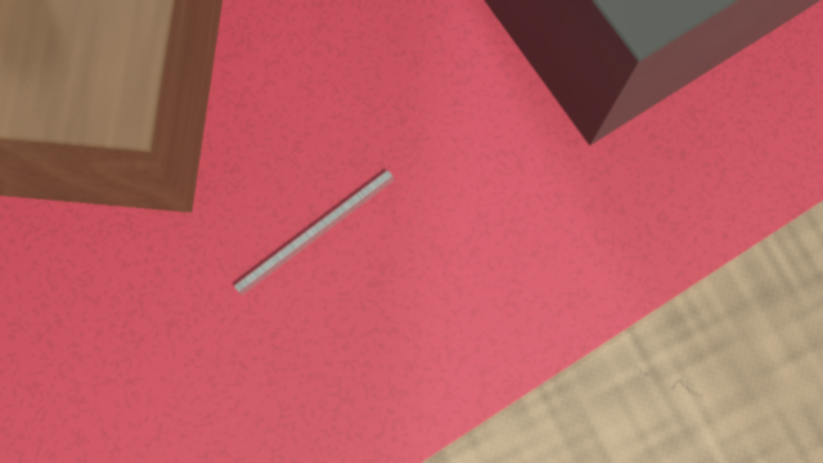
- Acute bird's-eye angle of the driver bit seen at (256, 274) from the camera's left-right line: 39°
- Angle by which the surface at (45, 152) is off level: 90°
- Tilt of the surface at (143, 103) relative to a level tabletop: 0°
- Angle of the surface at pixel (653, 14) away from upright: 90°
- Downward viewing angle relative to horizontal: 76°
